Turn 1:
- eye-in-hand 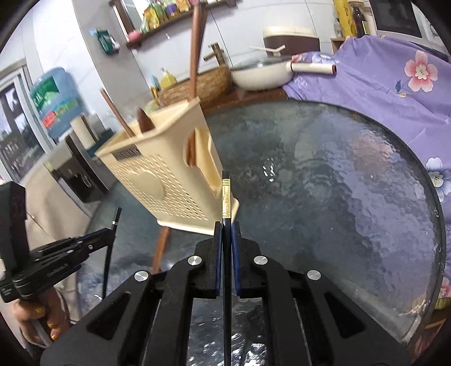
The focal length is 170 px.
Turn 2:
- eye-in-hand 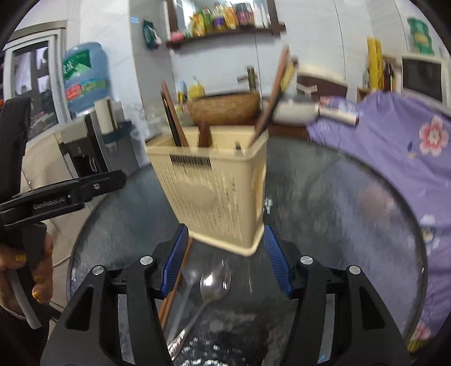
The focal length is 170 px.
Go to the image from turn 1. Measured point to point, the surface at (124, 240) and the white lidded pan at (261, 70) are sixty-eight centimetres apart.
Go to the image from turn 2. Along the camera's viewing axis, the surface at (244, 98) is seventy centimetres out.
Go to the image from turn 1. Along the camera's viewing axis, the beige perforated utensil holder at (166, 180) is sixteen centimetres out.
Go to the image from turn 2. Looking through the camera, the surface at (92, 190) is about eleven centimetres away.
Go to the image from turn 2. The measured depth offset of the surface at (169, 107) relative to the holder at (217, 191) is five centimetres.
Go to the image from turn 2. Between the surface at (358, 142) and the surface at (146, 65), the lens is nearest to the surface at (358, 142).
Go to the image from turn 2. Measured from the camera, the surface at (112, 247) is twenty-six centimetres away.
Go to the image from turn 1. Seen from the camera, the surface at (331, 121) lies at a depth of thirty-three centimetres.
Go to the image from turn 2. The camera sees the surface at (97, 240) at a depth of twenty-eight centimetres.
